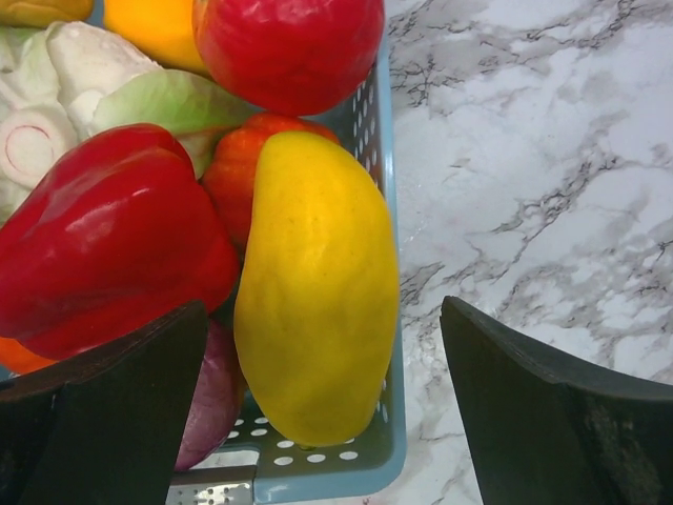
What lateral offset separates the light blue basket at pixel x=359, y=467 from the gripper's fingertips? Reply in plain English.
The sideways correction needed to align the end effector with the light blue basket at pixel x=359, y=467 is 1.4 cm right.
tcp to the red pepper at pixel x=118, y=241 along the approach axis, how far
Reply in plain English.
The axial distance from the jaws to the red pepper at pixel x=118, y=241 is 0.5 cm.
Estimate the left/right move needed to align the gripper with the red pepper at pixel x=118, y=241. Reply in plain English.
Laterally, the red pepper at pixel x=118, y=241 lies away from the gripper tips by 6.3 cm left.
